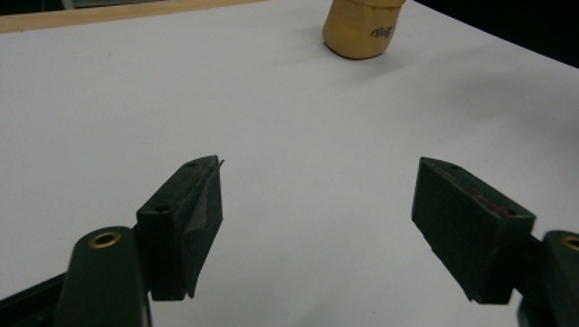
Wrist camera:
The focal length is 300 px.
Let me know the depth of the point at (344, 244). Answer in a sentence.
The depth is 0.184m.
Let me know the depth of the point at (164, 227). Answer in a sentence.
The depth is 0.067m.
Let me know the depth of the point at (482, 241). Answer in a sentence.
The depth is 0.072m.
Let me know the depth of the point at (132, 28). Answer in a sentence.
The depth is 0.340m.
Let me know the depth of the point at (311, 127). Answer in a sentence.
The depth is 0.260m.
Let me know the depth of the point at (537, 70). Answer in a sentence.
The depth is 0.424m.
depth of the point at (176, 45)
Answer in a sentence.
It's about 0.326m away.
